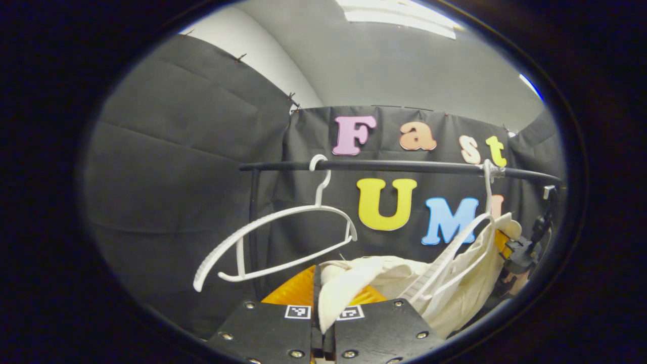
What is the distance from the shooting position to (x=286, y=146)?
1204 millimetres

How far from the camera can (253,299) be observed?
0.758 meters

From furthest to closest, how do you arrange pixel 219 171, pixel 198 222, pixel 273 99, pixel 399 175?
pixel 273 99 → pixel 399 175 → pixel 219 171 → pixel 198 222

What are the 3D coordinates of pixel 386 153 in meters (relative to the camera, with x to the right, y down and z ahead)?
(0.409, -0.222, 0.963)

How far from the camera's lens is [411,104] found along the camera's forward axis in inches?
81.15

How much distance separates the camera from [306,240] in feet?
2.956

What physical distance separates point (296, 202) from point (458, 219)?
98.6cm

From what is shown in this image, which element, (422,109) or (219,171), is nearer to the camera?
(219,171)

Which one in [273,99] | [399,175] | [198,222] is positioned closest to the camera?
[198,222]

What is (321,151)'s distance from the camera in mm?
1190

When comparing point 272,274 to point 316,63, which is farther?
point 316,63

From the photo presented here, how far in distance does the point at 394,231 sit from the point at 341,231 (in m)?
0.283

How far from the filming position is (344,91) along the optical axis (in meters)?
2.163

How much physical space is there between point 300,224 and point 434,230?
0.779m

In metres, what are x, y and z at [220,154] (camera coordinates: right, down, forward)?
(-0.522, -0.172, 0.685)

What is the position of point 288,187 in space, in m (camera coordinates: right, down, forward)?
(-0.229, 0.025, 1.055)

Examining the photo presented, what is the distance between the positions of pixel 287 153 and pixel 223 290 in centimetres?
115.8

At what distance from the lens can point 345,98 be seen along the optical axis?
7.689 ft

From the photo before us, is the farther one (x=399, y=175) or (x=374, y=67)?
(x=374, y=67)

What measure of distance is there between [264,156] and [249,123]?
0.268 metres

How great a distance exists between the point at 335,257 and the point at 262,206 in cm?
57.1

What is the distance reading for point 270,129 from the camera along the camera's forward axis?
3.482ft

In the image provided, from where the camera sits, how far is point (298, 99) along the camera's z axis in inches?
64.77
